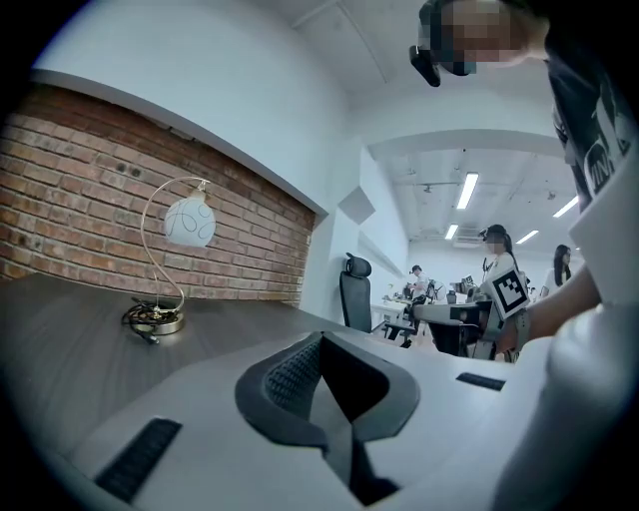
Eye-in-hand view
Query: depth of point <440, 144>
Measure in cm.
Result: About 90.4 cm.
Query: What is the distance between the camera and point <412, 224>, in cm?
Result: It's roughly 459.7 cm from the lens.
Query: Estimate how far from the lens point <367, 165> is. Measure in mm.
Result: 1160 mm, roughly.
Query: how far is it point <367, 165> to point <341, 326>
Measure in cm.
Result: About 126.2 cm apart.
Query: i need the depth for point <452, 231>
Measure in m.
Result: It's roughly 3.755 m from the lens.
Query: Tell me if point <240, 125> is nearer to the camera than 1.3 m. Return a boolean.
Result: True
